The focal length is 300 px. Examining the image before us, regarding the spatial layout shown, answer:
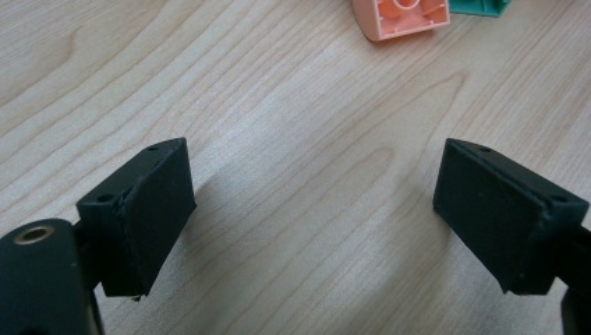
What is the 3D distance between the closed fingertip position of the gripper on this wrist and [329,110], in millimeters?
20

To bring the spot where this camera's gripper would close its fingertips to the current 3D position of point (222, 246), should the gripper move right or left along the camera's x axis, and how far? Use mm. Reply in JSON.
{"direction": "left", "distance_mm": 28}

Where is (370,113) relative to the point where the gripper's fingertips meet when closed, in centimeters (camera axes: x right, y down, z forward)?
(2.3, -1.6, 0.7)

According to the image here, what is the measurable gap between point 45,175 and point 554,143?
183 millimetres

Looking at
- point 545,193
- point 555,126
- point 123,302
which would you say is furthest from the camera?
point 555,126

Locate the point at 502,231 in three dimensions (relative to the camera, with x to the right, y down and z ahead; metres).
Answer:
(0.044, 0.013, 0.063)

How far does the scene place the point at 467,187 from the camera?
0.244ft

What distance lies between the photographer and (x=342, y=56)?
0.125 meters

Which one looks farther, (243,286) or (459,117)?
(459,117)

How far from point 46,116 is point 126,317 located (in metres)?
0.081

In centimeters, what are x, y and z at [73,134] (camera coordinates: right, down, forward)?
(-8.2, -1.2, 11.0)

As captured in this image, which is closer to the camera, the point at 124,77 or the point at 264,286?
the point at 264,286

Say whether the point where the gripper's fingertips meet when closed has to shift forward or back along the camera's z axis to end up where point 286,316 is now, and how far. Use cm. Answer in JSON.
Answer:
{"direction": "back", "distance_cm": 2.0}

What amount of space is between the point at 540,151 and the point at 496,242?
2.66 inches

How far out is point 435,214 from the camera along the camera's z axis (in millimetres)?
100

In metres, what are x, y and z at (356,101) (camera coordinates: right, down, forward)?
(0.023, -0.026, 0.117)

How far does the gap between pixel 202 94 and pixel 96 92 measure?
42 millimetres

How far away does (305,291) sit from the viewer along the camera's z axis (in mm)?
90

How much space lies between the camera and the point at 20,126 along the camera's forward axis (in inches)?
4.39

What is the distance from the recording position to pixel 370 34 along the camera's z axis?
12.6 centimetres

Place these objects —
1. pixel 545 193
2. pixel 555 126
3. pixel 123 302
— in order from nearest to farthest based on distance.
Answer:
1. pixel 545 193
2. pixel 123 302
3. pixel 555 126

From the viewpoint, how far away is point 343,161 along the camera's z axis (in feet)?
0.351

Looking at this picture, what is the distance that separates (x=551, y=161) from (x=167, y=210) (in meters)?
0.128

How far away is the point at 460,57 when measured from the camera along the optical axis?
126 millimetres

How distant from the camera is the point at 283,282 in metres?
0.091

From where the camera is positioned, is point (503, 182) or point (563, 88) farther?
point (563, 88)

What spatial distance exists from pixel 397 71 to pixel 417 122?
2.4 centimetres
